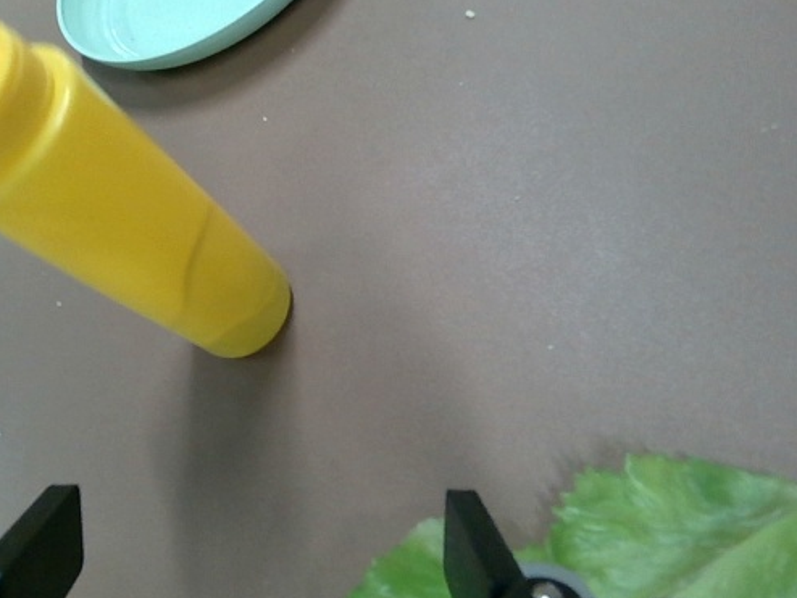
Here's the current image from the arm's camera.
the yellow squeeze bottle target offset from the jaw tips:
5.3 centimetres left / 9.2 centimetres up / 1.7 centimetres back.
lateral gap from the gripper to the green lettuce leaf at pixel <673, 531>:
11.0 centimetres right.
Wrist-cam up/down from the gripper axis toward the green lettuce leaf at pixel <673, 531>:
Down.
